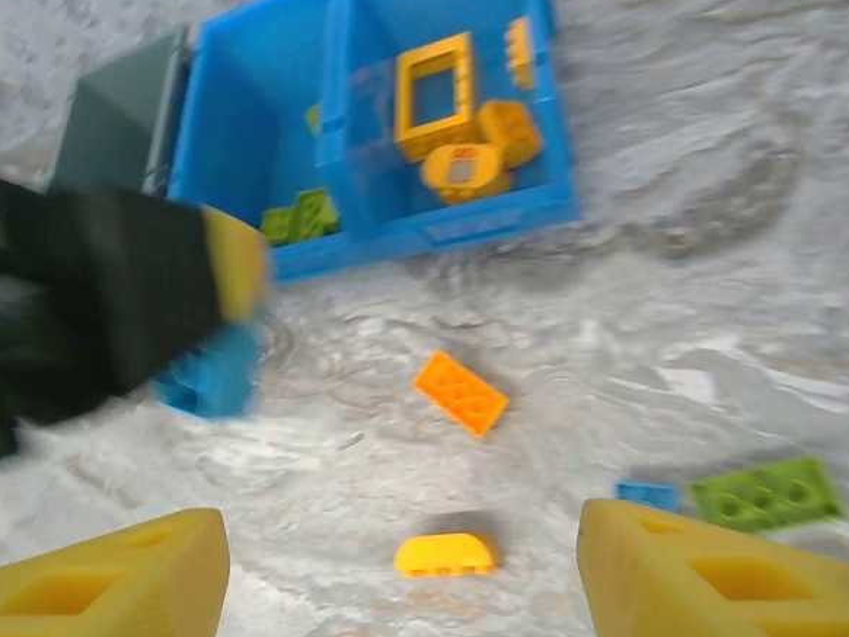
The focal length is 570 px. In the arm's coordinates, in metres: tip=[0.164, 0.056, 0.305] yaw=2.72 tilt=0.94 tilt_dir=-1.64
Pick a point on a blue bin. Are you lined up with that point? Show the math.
Blue bin: pixel (408, 239)
Spot straight below the gripper: (613, 552)
Offset right in the image ≈ -0.103 m
Offset up in the image ≈ 0.216 m
Image right, in the arm's axes = (cos(yaw), sin(yaw)) = (cos(2.72), sin(2.72)) = (-0.912, 0.409)
Image up, in the arm's axes = (-sin(yaw), cos(yaw)) = (-0.409, -0.912)
Move = offset right * image right + offset up * image up = -0.103 * (-0.912, 0.409) + 0.216 * (-0.409, -0.912) = (0.006, -0.239) m
Goal = tip + move = (0.164, 0.056) + (0.006, -0.239) = (0.170, -0.183) m
Length of the move = sqrt(0.006^2 + (-0.239)^2) = 0.239 m
Lined up (within 0.02 m)? 0.239 >= 0.02, so no
